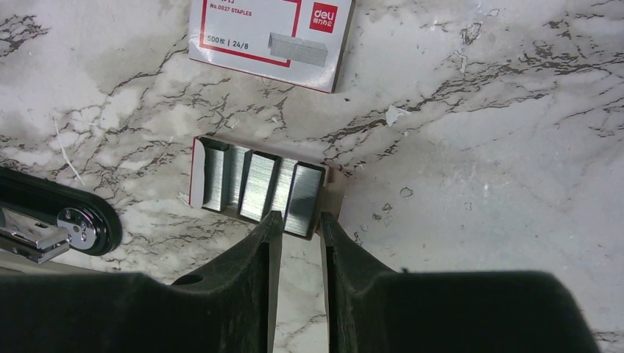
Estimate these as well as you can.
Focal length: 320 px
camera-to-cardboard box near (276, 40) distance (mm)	134
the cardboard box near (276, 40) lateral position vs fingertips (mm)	left by 11
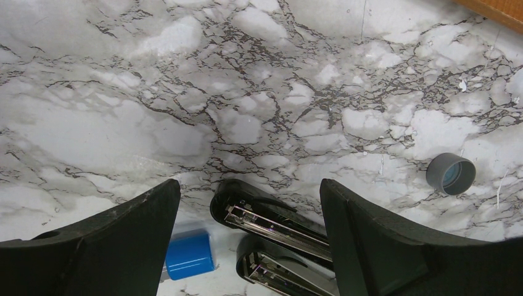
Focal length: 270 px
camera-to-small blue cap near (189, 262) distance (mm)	185
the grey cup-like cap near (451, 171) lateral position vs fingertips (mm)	right by 167
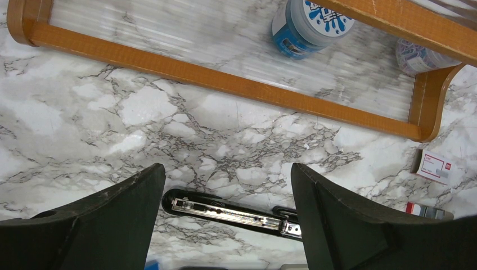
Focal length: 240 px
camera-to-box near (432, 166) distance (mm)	368
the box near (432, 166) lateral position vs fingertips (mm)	right by 302
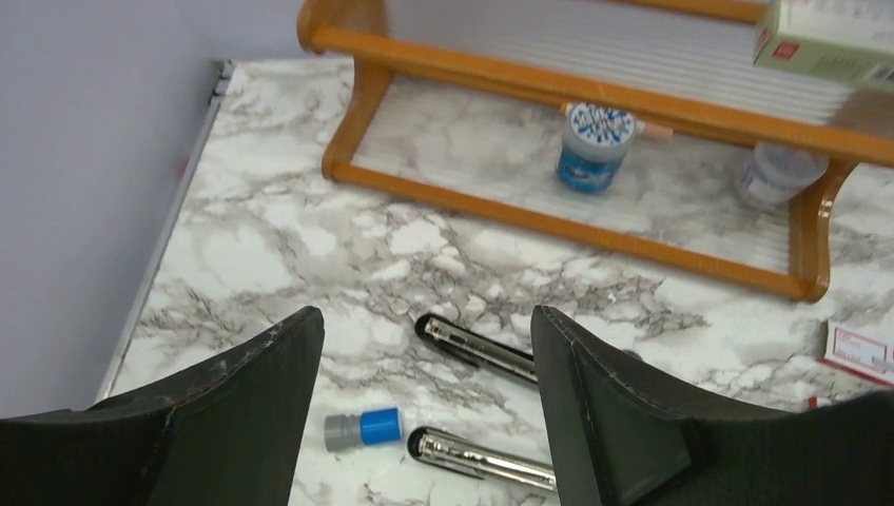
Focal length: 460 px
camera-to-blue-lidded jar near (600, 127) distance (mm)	420
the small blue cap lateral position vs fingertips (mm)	left by 50
